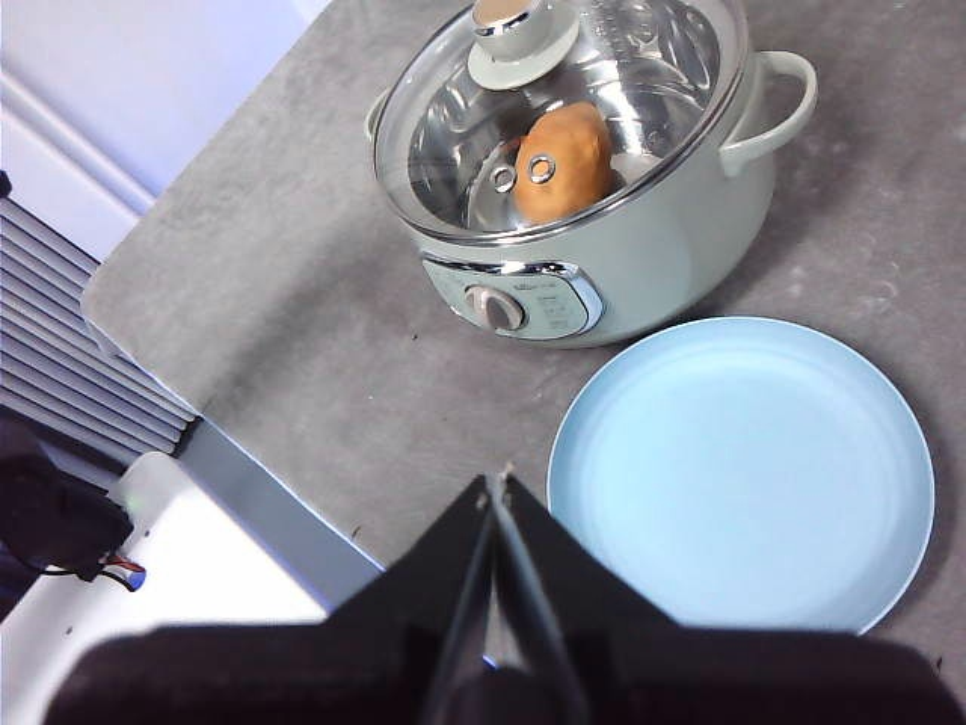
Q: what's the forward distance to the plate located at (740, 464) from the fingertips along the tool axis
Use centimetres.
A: 22.8
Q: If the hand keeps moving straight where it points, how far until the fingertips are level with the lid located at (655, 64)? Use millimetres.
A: 399
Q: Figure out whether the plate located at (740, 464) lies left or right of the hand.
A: right
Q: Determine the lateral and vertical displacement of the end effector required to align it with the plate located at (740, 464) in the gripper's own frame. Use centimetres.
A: 14.1 to the right and 12.5 down
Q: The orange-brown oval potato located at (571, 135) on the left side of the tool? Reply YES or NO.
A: NO
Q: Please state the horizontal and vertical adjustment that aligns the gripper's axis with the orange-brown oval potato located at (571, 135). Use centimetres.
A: 4.9 to the right and 4.9 up
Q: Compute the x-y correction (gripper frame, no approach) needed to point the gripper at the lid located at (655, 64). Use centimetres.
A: 11.2 to the right and 9.2 up
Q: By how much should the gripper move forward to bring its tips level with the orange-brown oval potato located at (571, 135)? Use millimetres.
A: 339
